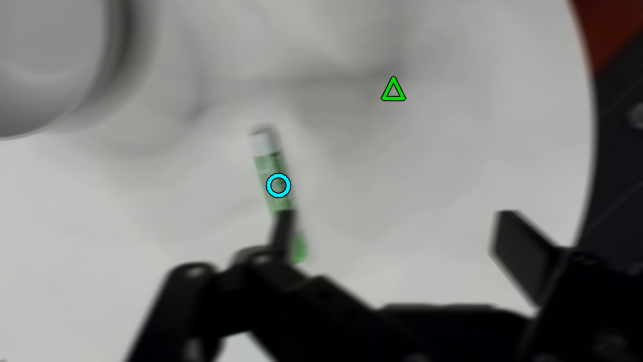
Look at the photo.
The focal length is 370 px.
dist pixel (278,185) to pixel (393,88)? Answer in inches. Straight line: 5.0 in.
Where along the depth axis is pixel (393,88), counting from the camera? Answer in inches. It's roughly 11.9 in from the lens.
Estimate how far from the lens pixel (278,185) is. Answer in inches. 12.6 in.
